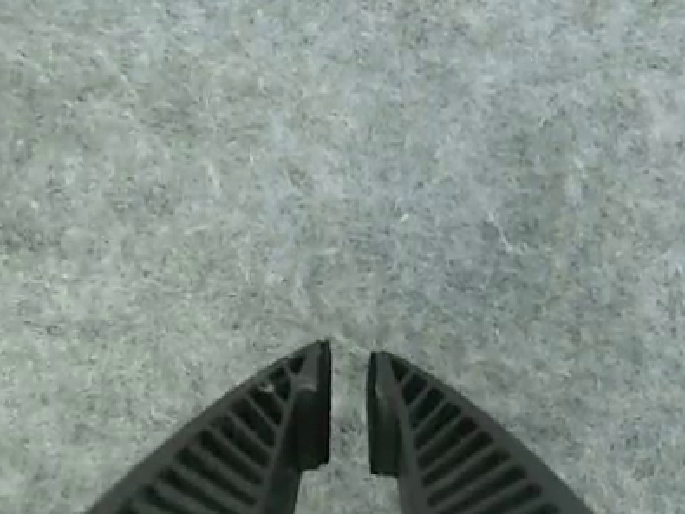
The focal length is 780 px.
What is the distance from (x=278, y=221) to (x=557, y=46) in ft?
0.350

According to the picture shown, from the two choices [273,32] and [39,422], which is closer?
[39,422]

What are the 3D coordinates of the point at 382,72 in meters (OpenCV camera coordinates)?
(0.012, -0.056, 0.236)

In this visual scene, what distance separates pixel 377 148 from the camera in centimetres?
22.9

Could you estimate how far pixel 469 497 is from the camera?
3.94 inches

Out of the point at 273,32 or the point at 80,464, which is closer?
the point at 80,464

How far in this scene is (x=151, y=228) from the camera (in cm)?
21.6

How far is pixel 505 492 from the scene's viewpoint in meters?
0.099

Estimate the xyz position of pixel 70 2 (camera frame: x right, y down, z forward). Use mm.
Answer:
(-79, -74, 235)

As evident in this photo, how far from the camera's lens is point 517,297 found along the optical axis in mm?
218

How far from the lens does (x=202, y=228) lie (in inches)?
8.56

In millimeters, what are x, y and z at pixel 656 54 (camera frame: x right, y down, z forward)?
(102, -66, 246)

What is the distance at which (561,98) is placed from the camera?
0.239 metres

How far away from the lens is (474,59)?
0.240 m

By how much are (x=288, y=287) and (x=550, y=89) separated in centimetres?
10.3

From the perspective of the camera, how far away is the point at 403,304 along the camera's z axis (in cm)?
21.5

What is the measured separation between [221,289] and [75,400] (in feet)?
0.146

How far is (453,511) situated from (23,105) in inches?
6.97

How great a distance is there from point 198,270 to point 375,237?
4.9 centimetres

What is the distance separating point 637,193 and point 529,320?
0.177ft
